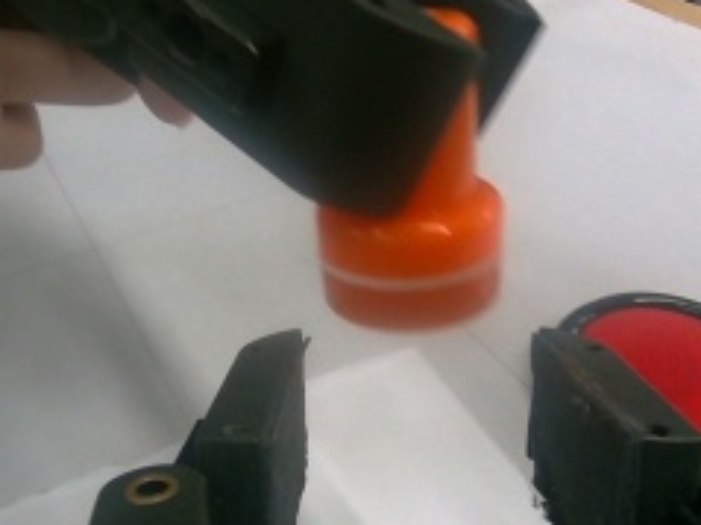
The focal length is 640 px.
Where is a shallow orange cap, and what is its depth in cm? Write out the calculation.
Position in the image: (409, 262)
Endpoints: (321, 237), (495, 196)
Apparent size = √((495 - 321)² + (237 - 196)²) = 179 px
Physical size ≈ 2.4 cm
Distance from the camera = focal length × physical size / apparent size = 640 × 2.4 / 179 = 8.6 cm
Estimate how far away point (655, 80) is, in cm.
34.3
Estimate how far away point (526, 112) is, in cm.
31.4
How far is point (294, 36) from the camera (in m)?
0.067
